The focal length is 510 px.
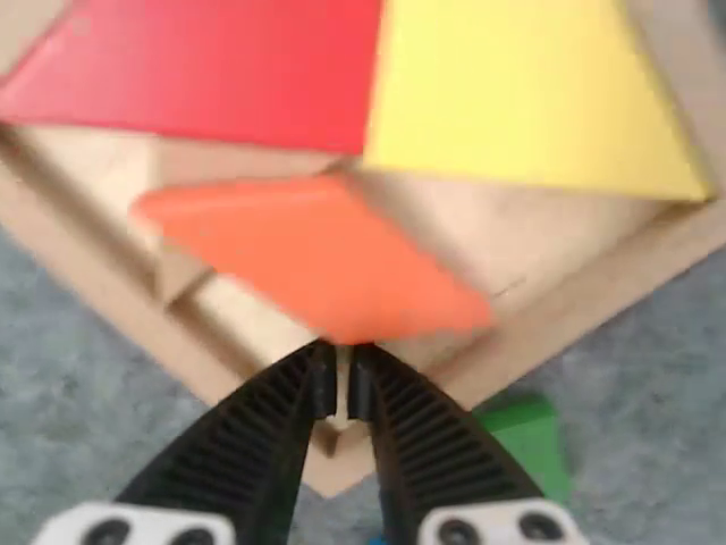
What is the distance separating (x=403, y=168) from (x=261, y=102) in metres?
0.03

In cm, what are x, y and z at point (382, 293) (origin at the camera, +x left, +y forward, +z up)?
(-0.2, 11.0, -0.4)

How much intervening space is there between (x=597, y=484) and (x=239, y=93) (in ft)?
0.45

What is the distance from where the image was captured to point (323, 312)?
0.11 meters

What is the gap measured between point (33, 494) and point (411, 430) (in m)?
0.11

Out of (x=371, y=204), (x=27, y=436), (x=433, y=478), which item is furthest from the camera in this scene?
(x=27, y=436)

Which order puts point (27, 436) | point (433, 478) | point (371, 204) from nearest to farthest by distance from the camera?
1. point (433, 478)
2. point (371, 204)
3. point (27, 436)

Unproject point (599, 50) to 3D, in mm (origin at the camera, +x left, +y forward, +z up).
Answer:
(-40, 90, 39)

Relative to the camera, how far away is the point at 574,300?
11.3cm

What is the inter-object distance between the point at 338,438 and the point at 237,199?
0.226 ft

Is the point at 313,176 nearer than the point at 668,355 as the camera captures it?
Yes

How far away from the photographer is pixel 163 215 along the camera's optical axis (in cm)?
9.5

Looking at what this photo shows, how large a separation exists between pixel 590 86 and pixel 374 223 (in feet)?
0.15

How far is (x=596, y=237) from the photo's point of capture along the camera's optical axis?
0.12 m

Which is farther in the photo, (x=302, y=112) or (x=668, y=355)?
(x=668, y=355)

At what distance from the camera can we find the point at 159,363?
0.12 meters

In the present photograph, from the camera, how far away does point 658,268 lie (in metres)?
0.11

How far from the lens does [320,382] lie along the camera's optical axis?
10.9 centimetres

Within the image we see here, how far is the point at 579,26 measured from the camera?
0.09 metres

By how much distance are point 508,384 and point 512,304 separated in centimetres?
1.9

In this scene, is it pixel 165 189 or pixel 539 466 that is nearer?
pixel 165 189

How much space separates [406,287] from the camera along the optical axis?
0.361 feet

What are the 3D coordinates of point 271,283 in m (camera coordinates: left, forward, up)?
(0.021, 0.105, -0.002)
